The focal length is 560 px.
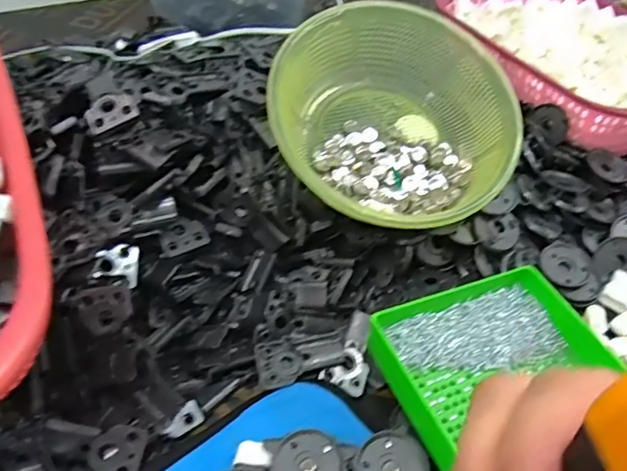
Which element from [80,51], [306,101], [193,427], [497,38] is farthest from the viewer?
[80,51]

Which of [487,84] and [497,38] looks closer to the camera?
[487,84]

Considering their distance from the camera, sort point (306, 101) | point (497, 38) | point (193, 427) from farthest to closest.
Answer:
1. point (497, 38)
2. point (306, 101)
3. point (193, 427)

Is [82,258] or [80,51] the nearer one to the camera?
[82,258]

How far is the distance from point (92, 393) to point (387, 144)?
0.289 metres

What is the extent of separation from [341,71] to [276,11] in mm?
312

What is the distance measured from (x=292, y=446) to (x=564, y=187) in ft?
1.064

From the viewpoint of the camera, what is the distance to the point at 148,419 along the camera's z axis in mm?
358

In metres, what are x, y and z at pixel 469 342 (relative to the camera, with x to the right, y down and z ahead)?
(0.111, 0.076, 0.389)

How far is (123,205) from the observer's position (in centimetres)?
41.0

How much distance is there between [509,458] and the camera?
5.29 inches

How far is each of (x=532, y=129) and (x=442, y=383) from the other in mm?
267

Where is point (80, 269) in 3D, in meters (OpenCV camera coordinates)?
(-0.155, 0.023, 0.388)

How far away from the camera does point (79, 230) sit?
39.3 centimetres

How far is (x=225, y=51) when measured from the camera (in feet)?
1.616

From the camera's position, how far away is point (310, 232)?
0.439 meters

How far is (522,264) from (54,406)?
355 millimetres

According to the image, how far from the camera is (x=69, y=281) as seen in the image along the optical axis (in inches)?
15.16

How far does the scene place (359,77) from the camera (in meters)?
0.493

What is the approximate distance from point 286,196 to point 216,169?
0.058m

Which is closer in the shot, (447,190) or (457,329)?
(457,329)

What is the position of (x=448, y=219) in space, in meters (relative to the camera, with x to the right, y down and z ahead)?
(0.099, -0.012, 0.400)

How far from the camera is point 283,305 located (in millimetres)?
411
